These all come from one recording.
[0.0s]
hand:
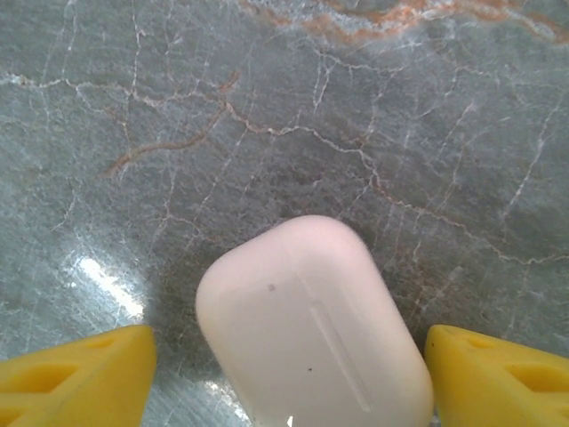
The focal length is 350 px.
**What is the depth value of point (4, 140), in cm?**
9.9

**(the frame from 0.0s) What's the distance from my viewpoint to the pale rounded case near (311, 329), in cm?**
7.6

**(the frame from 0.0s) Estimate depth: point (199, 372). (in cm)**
10.0

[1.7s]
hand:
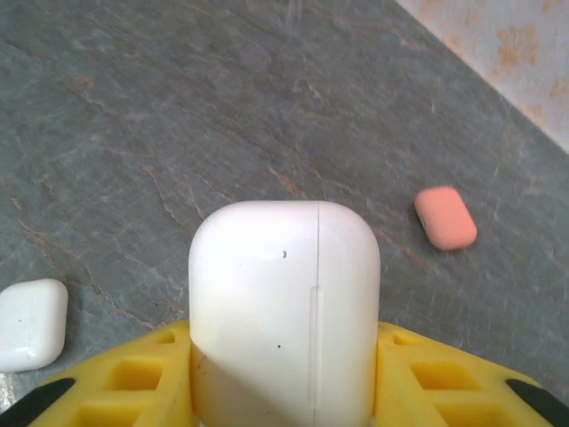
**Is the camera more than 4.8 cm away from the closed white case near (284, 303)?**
Yes

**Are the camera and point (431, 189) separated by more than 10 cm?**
Yes

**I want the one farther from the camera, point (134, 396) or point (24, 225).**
point (24, 225)

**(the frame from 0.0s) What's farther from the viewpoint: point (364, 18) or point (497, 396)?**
point (364, 18)

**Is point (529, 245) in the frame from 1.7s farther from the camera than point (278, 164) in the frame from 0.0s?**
Yes

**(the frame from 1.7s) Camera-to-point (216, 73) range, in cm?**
38.8

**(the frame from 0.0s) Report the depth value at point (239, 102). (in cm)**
9.2

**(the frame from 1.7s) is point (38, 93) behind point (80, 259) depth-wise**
Yes

